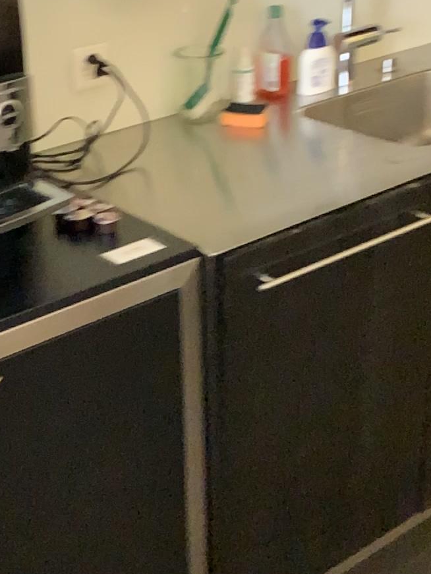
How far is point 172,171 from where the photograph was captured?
1.99 meters

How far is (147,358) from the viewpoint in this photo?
5.38 feet

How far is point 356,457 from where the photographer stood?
82.6 inches

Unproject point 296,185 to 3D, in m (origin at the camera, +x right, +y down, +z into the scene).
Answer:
(0.14, -0.18, 1.86)

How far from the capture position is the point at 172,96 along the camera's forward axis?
89.2 inches

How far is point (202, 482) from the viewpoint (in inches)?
71.4

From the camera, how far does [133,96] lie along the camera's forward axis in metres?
2.20

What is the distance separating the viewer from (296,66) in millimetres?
2402

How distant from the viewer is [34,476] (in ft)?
5.13

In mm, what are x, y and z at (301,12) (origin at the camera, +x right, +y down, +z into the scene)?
(203, -644, 2436)

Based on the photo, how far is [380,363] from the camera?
203cm
